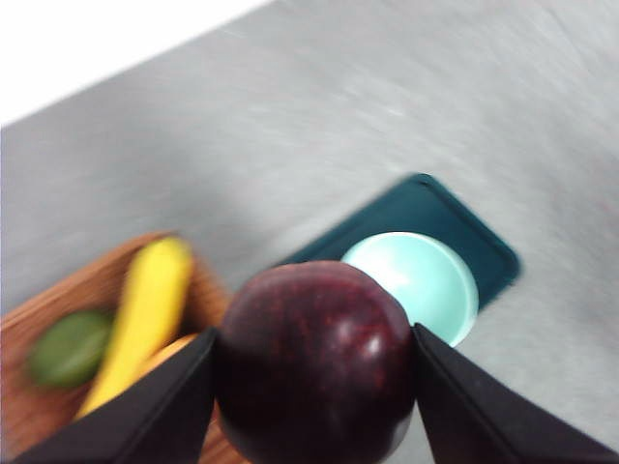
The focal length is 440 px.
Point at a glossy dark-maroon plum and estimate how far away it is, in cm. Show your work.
Position in the image: (314, 357)
Opposite edges: (216, 362), (411, 362)
Size in pixels = 411 - 216 = 195 px
Real size: about 4.9 cm
Depth = focal length * real size / size in pixels = 440 * 4.9 / 195 = 11.1 cm
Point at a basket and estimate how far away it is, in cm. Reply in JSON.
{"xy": [35, 411], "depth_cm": 35.9}
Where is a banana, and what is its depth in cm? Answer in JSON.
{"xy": [158, 277], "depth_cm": 36.1}
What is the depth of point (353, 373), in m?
0.102
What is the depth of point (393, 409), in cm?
10.6
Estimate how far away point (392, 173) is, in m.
0.521
